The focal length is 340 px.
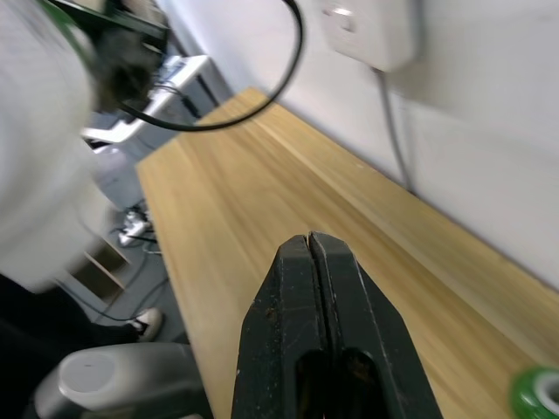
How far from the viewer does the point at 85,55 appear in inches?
6.16

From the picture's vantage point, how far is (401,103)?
0.974 ft

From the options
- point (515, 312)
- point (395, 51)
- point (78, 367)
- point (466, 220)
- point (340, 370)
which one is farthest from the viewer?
point (78, 367)

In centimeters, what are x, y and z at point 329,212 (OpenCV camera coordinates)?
(5.7, 0.6, 39.6)

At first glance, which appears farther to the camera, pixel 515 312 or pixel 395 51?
pixel 515 312

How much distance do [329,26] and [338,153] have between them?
0.207 metres

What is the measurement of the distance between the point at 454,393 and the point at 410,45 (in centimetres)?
24.3

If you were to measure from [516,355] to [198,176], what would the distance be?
1.480 ft

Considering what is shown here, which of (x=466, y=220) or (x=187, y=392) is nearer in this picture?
(x=466, y=220)

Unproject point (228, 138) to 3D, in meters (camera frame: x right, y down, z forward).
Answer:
(-0.089, -0.119, 0.586)

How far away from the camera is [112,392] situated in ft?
1.269

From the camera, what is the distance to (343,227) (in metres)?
0.375

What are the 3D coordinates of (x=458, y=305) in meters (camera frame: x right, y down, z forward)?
(0.149, 0.082, 0.283)

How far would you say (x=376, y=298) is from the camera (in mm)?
70

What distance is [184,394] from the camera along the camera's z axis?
1.438ft

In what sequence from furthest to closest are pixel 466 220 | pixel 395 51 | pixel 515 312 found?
1. pixel 466 220
2. pixel 515 312
3. pixel 395 51

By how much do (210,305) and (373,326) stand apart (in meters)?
0.335

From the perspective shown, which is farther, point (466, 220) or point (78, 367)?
point (78, 367)

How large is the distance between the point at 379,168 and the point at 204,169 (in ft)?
0.898

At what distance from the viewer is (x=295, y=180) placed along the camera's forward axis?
45.1 cm

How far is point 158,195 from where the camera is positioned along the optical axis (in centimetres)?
55.3

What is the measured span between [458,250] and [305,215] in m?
0.167

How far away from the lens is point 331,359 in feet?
0.198
